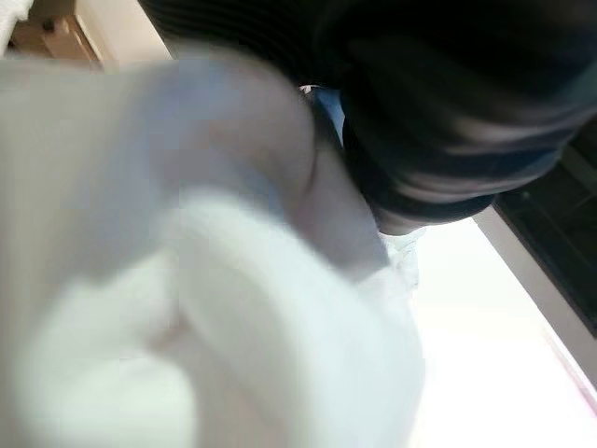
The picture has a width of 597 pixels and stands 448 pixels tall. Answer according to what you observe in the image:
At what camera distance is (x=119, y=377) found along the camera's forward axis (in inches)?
2.63

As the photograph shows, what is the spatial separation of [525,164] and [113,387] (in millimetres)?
99

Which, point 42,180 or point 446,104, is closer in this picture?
point 446,104

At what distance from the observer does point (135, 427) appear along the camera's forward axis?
0.211ft

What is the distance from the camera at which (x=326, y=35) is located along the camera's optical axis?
1.99 inches

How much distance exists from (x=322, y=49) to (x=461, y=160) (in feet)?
0.11

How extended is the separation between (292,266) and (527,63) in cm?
5.9

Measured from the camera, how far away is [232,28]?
0.06 meters

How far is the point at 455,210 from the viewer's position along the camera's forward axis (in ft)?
0.24

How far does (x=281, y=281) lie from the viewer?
0.07m

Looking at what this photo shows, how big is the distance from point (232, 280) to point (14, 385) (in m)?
0.05

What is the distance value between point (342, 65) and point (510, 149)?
0.03 m

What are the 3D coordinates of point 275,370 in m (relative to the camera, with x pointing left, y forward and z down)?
(0.008, 0.071, 0.032)

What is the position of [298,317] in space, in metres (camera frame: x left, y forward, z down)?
(0.002, 0.073, 0.019)

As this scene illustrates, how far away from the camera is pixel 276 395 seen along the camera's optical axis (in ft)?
0.23

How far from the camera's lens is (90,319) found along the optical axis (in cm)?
6.7

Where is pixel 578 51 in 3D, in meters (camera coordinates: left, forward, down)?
(-0.035, 0.037, -0.024)

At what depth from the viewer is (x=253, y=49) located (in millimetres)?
79

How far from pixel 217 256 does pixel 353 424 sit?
58 mm
